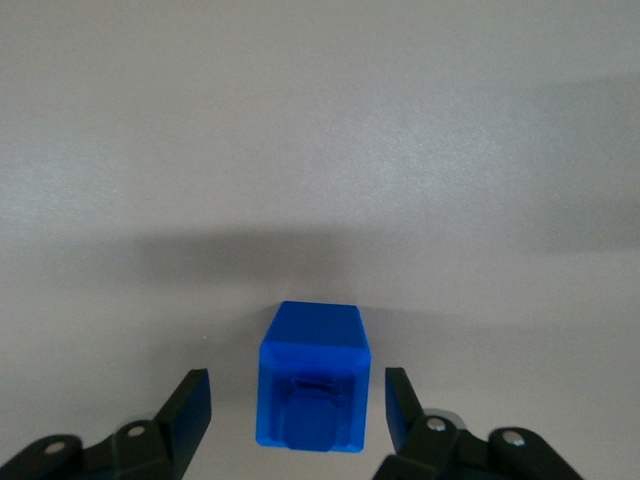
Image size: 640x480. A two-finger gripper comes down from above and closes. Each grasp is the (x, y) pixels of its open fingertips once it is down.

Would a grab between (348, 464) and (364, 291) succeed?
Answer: Yes

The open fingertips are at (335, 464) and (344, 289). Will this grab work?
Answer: Yes

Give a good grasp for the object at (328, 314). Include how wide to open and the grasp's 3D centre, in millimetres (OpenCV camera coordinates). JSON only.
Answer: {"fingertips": [[239, 369], [388, 381]], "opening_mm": 68, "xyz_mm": [-5, 62, 175]}

